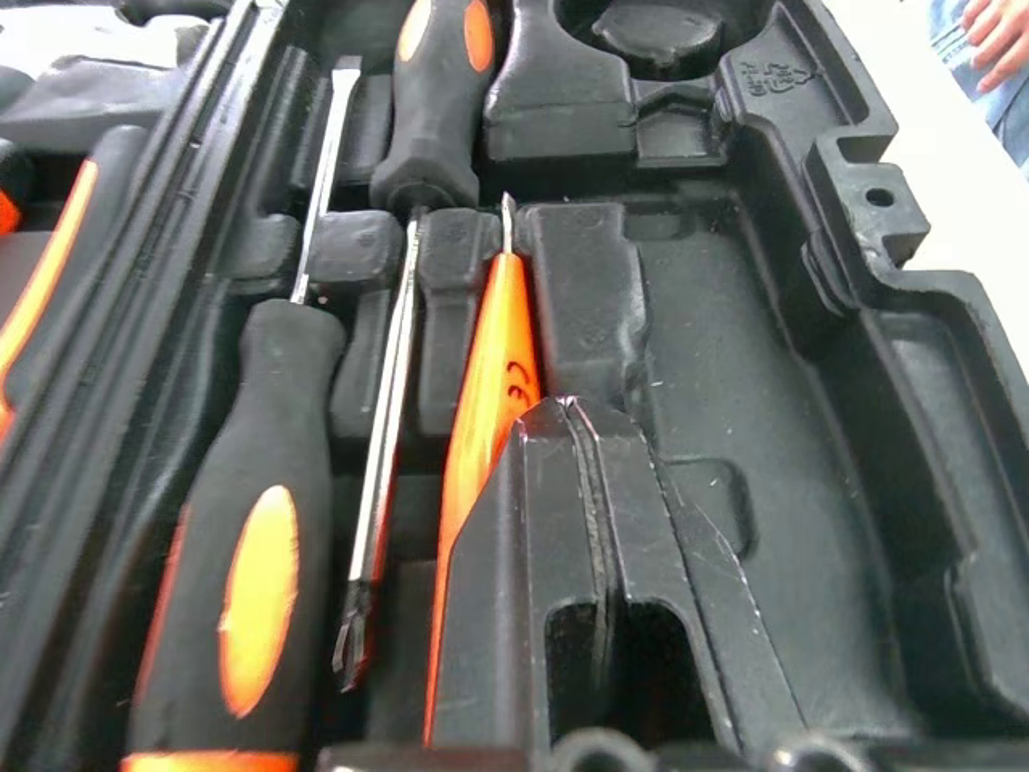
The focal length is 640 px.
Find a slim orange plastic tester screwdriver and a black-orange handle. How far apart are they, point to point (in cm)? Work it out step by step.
Slim orange plastic tester screwdriver: at (502, 377), depth: about 10.5 cm
Black-orange handle: at (230, 658), depth: about 8.4 cm
Offset in the image plane: about 5.2 cm
Depth offset = 10.5 - 8.4 = 2.1 cm
Distance = sqrt(offset in the image plane^2 + depth offset^2) = sqrt(5.2^2 + 2.1^2) = 5.6 cm
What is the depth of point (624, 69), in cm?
15.3
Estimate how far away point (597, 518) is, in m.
0.09
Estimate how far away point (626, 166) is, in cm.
14.3
